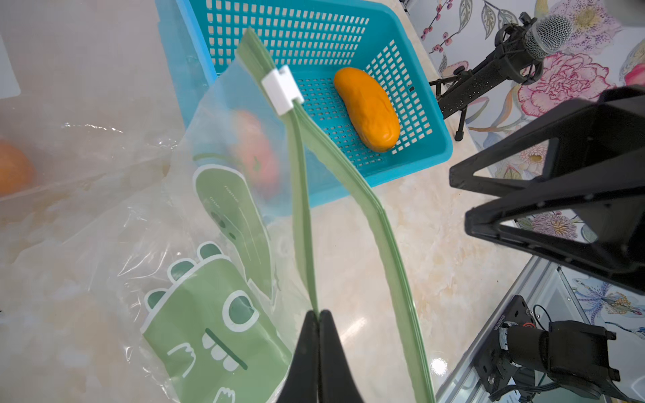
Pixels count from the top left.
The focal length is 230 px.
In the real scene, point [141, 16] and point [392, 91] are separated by 38.8 cm, point to point.
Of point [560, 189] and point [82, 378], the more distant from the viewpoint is point [82, 378].
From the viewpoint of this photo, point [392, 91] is 39.8 cm away.
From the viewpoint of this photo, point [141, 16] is 30.9 cm away.
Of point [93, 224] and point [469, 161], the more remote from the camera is point [93, 224].
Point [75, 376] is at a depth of 20.5 cm.
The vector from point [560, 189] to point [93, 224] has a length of 37.2 cm.
